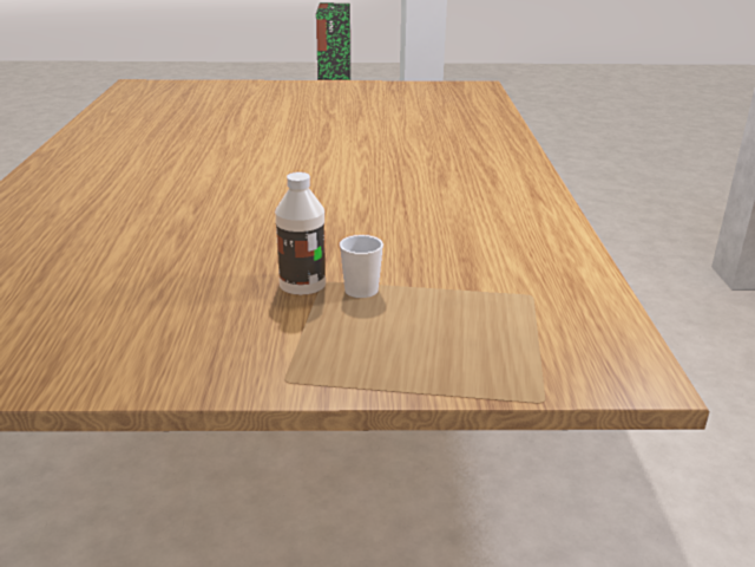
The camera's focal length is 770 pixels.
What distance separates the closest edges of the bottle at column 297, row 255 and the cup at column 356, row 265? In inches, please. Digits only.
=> 0.9
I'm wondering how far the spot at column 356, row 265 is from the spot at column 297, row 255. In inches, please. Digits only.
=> 3.2
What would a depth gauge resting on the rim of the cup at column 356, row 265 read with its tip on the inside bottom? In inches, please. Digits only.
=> 2.5
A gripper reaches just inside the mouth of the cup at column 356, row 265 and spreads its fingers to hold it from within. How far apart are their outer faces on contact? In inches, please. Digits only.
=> 2.2
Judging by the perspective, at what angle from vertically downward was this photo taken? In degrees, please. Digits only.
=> 62
